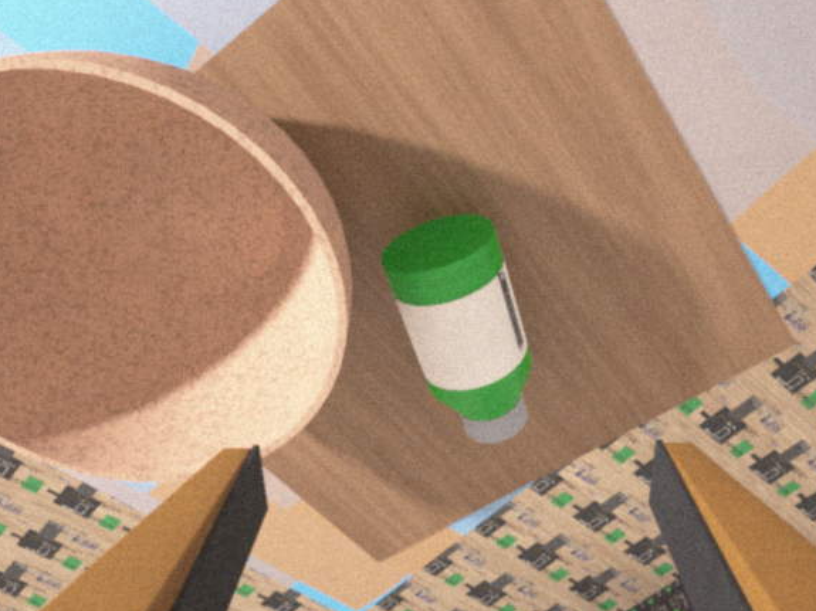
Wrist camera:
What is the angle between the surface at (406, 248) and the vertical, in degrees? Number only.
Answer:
0
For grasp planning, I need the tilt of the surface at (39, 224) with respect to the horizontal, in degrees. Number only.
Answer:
51
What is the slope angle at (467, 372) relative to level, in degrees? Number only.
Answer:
4
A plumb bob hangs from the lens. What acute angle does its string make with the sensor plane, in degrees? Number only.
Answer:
59
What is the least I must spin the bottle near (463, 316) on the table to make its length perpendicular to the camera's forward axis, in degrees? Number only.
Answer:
72
